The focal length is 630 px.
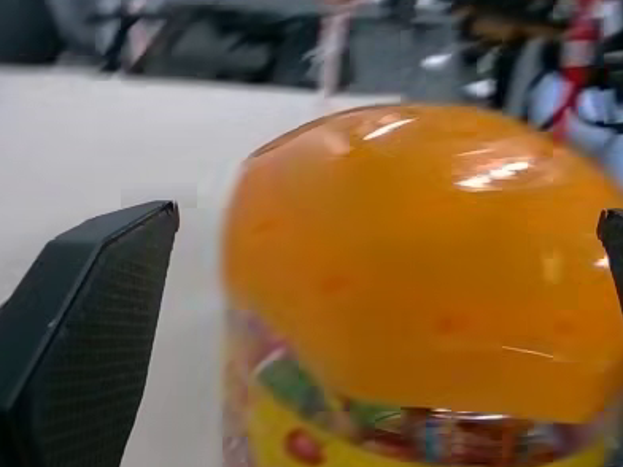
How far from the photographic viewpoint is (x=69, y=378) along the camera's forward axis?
67 millimetres

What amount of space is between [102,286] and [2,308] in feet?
0.034

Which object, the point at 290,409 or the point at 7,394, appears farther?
the point at 290,409

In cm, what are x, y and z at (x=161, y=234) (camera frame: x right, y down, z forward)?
(-2.3, 0.0, 9.7)

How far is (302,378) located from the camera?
0.163 m

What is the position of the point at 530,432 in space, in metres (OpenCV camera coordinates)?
(0.051, 0.047, 0.148)

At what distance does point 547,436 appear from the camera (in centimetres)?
14.9

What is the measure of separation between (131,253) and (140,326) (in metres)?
0.011

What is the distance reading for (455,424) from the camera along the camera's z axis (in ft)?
0.486

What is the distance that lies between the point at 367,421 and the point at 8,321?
4.14 inches

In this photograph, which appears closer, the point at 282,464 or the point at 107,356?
the point at 107,356

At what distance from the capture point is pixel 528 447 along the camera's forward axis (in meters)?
0.150

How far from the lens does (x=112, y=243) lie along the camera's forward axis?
0.079 metres

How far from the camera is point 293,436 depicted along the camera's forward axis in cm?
17.1

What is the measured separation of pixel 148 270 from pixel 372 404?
3.15 inches

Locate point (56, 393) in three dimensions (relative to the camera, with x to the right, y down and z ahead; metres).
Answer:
(-0.025, 0.016, 0.065)

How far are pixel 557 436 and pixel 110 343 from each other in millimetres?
116

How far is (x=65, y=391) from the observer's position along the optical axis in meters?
0.066

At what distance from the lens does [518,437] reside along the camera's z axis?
0.487 ft

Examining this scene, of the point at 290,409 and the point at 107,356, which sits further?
the point at 290,409

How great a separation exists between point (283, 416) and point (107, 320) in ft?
0.348
